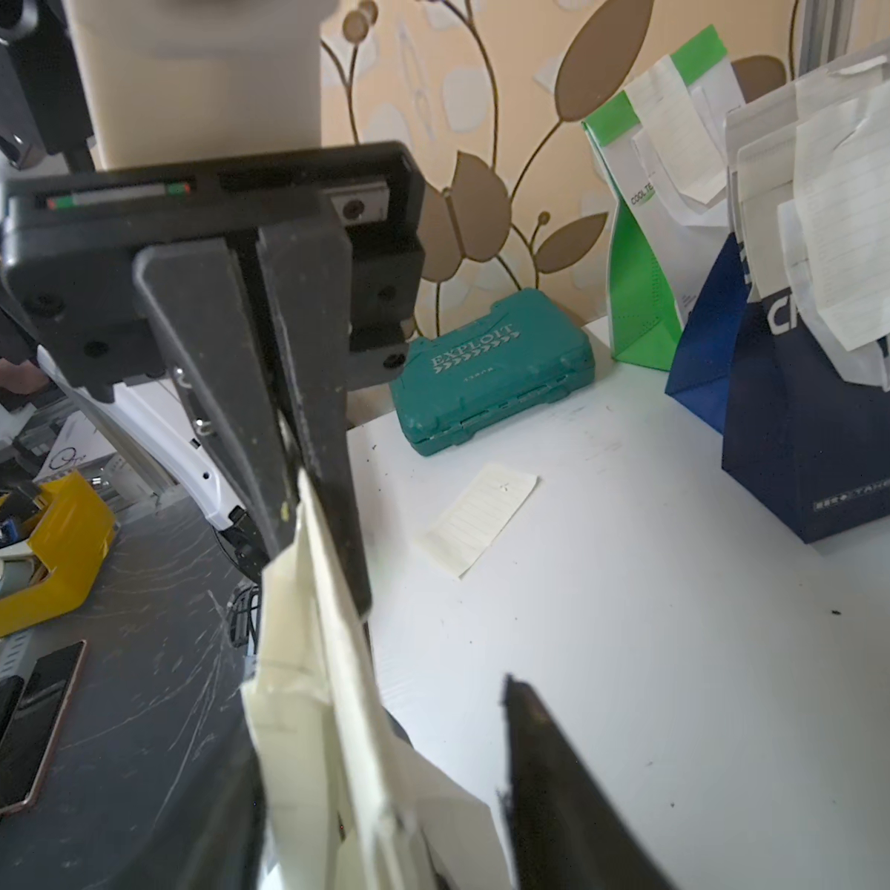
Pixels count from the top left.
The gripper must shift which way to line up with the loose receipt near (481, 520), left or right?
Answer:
Right.
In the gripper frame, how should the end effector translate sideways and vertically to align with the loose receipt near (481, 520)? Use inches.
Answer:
4.1in right, 8.6in down.
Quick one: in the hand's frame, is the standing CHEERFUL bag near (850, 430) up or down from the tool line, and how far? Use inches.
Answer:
2.6in down.
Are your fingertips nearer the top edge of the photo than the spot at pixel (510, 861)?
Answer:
Yes.
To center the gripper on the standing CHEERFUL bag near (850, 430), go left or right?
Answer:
Right.
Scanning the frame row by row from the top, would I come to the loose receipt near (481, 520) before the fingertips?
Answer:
Yes.
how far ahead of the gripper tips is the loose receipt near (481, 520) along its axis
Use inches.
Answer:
14.5in.
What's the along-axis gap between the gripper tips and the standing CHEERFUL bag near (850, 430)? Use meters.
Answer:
0.254m.
